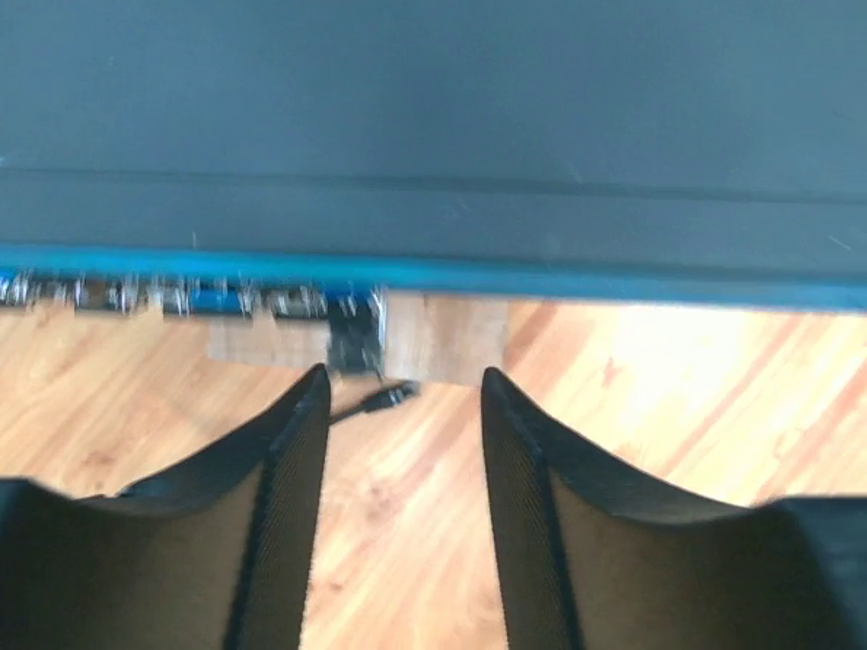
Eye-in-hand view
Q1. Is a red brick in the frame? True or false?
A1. False

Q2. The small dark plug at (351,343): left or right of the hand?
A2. Left

